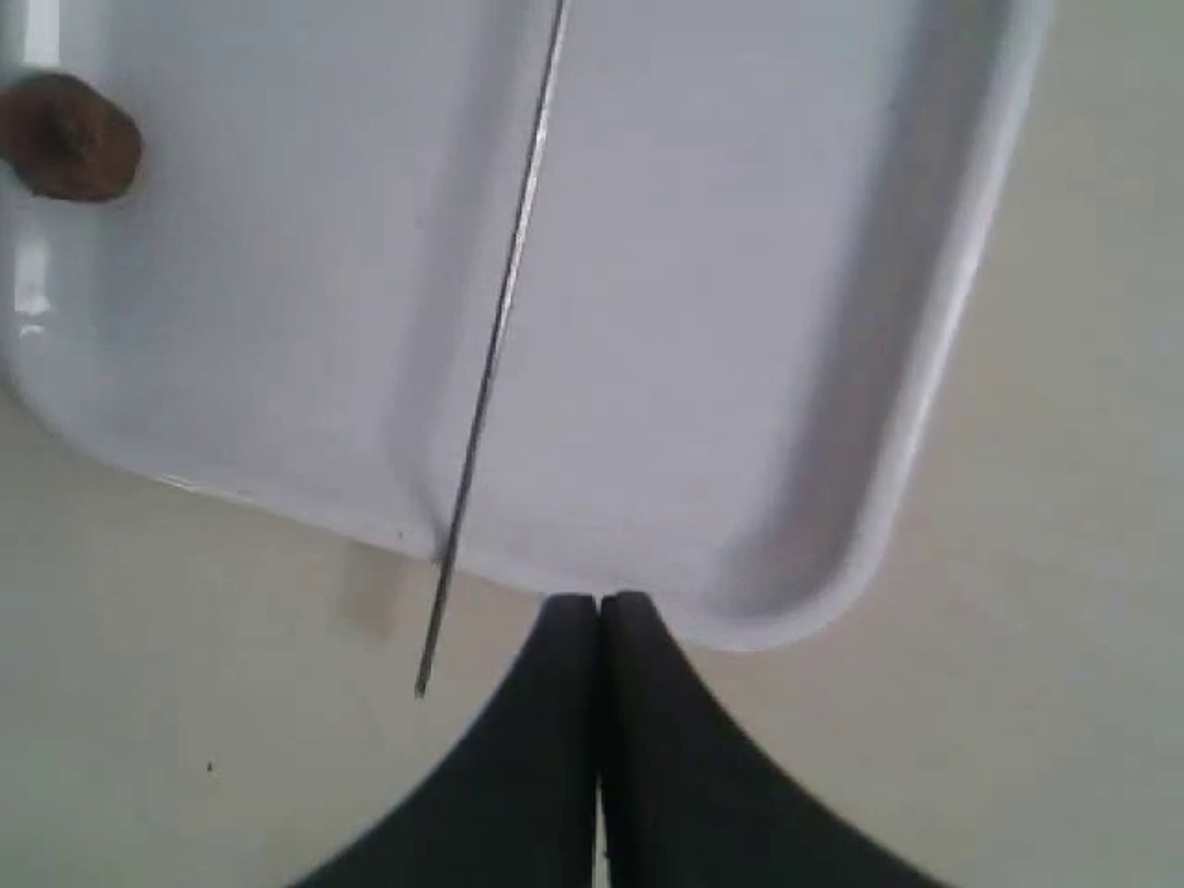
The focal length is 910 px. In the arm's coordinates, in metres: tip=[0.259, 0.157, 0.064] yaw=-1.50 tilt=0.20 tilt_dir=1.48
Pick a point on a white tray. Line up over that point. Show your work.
White tray: pixel (774, 171)
Where the gripper would land: (661, 465)
Error right in the image ≈ 0.017 m
Error up in the image ≈ 0.059 m
Image right, in the arm's axes = (cos(yaw), sin(yaw)) = (cos(-1.50), sin(-1.50)) = (0.071, -0.997)
Image up, in the arm's axes = (-sin(yaw), cos(yaw)) = (0.997, 0.071)
Move = error right × image right + error up × image up = 0.017 × (0.071, -0.997) + 0.059 × (0.997, 0.071) = (0.060, -0.013) m
Target = tip + move = (0.259, 0.157) + (0.060, -0.013) = (0.319, 0.144) m
Length of the move = √(0.060² + (-0.013)²) = 0.061 m
Lined up to begin with (within 0.02 m)? 0.061 ≥ 0.02, so no
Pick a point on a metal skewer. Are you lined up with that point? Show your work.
Metal skewer: pixel (544, 91)
Where the gripper would land: (661, 465)
Error right in the image ≈ -0.026 m
Error up in the image ≈ 0.071 m
Image right, in the arm's axes = (cos(yaw), sin(yaw)) = (cos(-1.50), sin(-1.50)) = (0.071, -0.997)
Image up, in the arm's axes = (-sin(yaw), cos(yaw)) = (0.997, 0.071)
Move = error right × image right + error up × image up = -0.026 × (0.071, -0.997) + 0.071 × (0.997, 0.071) = (0.069, 0.031) m
Target = tip + move = (0.259, 0.157) + (0.069, 0.031) = (0.328, 0.188) m
Length of the move = √(0.069² + 0.031²) = 0.076 m
Lined up (within 0.02 m)? 0.076 ≥ 0.02, so no
